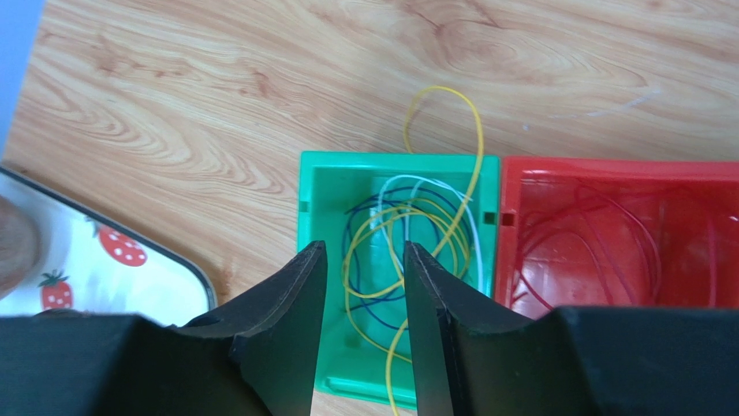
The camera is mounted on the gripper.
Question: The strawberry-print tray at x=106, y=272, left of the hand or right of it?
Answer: left

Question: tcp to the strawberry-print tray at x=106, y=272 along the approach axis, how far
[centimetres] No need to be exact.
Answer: 11 centimetres

